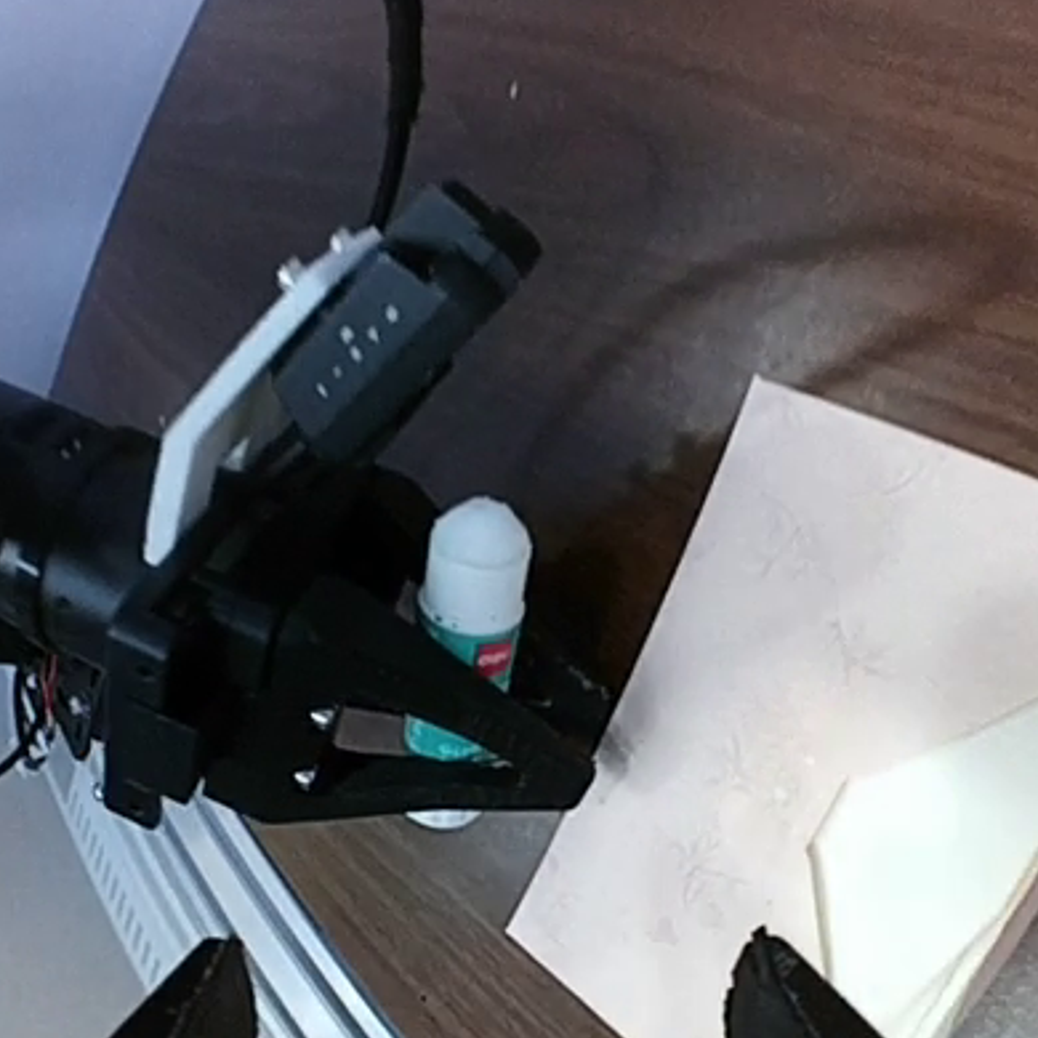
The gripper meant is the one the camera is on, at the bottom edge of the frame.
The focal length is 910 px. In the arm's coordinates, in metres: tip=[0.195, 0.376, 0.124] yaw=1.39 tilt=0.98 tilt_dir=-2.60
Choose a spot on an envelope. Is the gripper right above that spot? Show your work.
Envelope: pixel (908, 650)
Spot straight below the gripper: (869, 860)
Gap right in the picture ≈ 0.011 m
Gap up in the picture ≈ 0.045 m
Picture right, in the arm's axes = (cos(yaw), sin(yaw)) = (cos(1.39), sin(1.39)) = (0.180, 0.984)
Picture up, in the arm's axes = (-sin(yaw), cos(yaw)) = (-0.984, 0.180)
Move = gap right × picture right + gap up × picture up = 0.011 × (0.180, 0.984) + 0.045 × (-0.984, 0.180) = (-0.042, 0.019) m
Goal = tip + move = (0.195, 0.376) + (-0.042, 0.019) = (0.153, 0.395) m
Length of the move = √((-0.042)² + 0.019²) = 0.046 m
Lined up (within 0.02 m)? 0.046 ≥ 0.02, so no
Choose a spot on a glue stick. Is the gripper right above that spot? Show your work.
Glue stick: pixel (477, 544)
Spot straight below the gripper: (869, 860)
Gap right in the picture ≈ -0.055 m
Gap up in the picture ≈ 0.070 m
Picture right, in the arm's axes = (cos(yaw), sin(yaw)) = (cos(1.39), sin(1.39)) = (0.180, 0.984)
Picture up, in the arm's axes = (-sin(yaw), cos(yaw)) = (-0.984, 0.180)
Move = gap right × picture right + gap up × picture up = -0.055 × (0.180, 0.984) + 0.070 × (-0.984, 0.180) = (-0.079, -0.042) m
Goal = tip + move = (0.195, 0.376) + (-0.079, -0.042) = (0.116, 0.334) m
Length of the move = √((-0.079)² + (-0.042)²) = 0.089 m
Lined up (within 0.02 m)? 0.089 ≥ 0.02, so no
